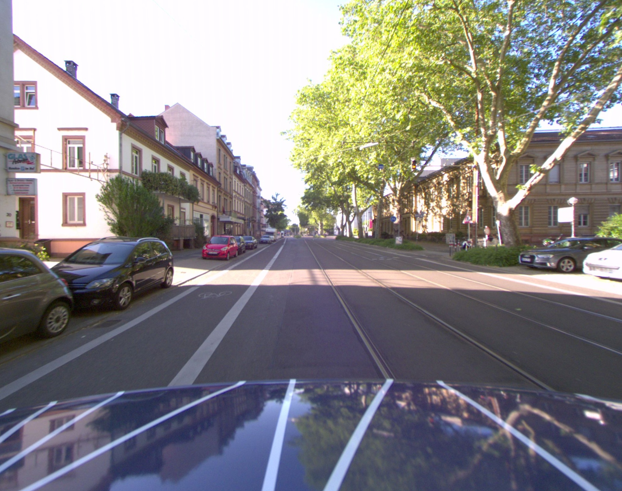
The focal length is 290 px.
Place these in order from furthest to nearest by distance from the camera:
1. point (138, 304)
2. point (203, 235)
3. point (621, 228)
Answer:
point (203, 235), point (621, 228), point (138, 304)

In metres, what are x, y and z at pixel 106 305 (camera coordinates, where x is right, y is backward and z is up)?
(-4.27, -5.76, -1.26)

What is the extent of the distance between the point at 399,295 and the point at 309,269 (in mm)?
5827

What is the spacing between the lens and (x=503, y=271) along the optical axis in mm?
13432

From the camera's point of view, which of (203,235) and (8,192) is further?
(203,235)

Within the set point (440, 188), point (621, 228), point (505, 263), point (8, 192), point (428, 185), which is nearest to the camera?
point (8, 192)

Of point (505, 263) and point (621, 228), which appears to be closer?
point (505, 263)

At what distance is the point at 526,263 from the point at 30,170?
1943cm

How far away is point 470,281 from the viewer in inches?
396

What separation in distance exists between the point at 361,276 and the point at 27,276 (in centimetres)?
945

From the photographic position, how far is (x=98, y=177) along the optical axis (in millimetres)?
15717

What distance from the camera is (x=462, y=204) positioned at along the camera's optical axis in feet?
123

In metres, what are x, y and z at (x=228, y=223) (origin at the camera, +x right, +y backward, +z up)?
(-13.06, -43.97, 3.52)

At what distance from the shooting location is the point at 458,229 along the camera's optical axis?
39696mm

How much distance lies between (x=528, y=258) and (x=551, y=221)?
23.5 meters

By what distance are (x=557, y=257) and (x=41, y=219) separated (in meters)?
25.8

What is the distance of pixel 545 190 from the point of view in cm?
2998

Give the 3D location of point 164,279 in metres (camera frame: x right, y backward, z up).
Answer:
(-4.48, -8.51, -1.03)

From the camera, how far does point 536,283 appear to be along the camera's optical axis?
10290 millimetres

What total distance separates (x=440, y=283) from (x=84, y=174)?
63.3 feet

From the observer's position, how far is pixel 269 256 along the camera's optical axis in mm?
21239

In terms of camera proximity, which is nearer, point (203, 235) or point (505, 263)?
point (505, 263)

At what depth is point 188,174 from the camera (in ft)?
89.0
